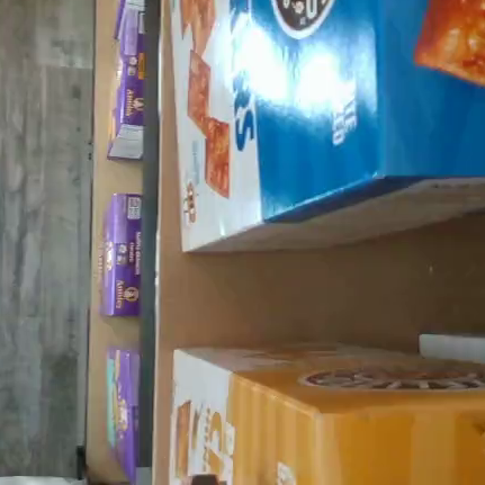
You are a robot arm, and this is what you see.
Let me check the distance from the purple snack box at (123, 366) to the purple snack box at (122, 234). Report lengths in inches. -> 6.1 inches
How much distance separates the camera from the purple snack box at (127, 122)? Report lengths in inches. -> 31.1 inches
